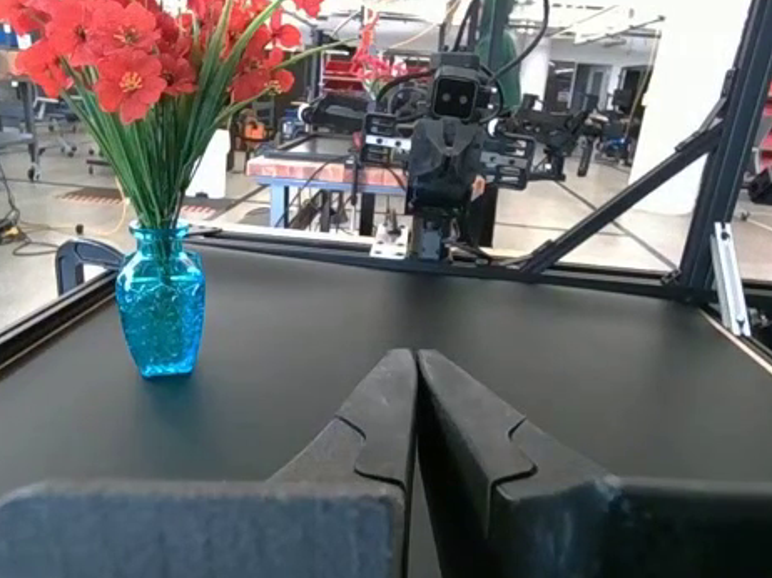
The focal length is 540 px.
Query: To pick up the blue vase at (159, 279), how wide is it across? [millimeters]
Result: I'd put it at 67 mm.
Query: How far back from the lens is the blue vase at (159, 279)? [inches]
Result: Roughly 17.0 in.
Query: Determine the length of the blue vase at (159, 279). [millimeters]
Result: 125 mm, roughly.
